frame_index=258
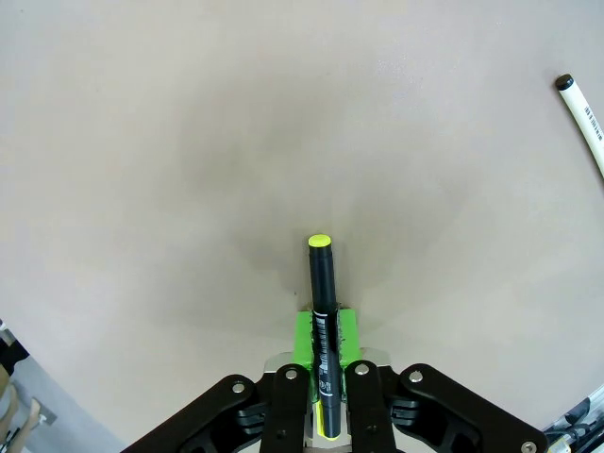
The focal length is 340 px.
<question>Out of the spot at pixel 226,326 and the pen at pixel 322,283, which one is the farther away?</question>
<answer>The spot at pixel 226,326 is the farther one.</answer>
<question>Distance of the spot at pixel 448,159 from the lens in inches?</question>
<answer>Around 5.1 inches.</answer>
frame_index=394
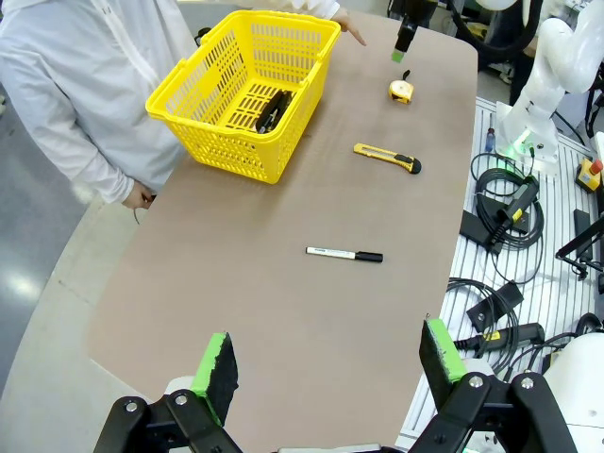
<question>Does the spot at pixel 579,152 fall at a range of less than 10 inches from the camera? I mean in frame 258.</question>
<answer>yes</answer>
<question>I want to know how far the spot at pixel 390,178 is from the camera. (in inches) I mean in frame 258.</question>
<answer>About 5.2 inches.</answer>
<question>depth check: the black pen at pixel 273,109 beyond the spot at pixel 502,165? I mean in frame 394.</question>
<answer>no</answer>
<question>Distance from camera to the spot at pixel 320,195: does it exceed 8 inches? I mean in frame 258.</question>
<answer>no</answer>
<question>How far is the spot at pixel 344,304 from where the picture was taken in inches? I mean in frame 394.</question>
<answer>Estimated at 22.2 inches.</answer>
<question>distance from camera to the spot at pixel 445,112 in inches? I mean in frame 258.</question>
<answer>The depth is 4.8 inches.</answer>
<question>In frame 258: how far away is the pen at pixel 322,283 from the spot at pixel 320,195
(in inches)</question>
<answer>Approximately 1.4 inches.</answer>
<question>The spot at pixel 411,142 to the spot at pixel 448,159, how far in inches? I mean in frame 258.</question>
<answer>I get 0.7 inches.</answer>
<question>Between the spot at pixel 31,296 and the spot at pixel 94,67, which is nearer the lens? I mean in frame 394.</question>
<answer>The spot at pixel 94,67 is the nearer one.</answer>
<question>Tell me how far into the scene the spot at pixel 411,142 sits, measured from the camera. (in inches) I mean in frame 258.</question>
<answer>The depth is 5.0 inches.</answer>
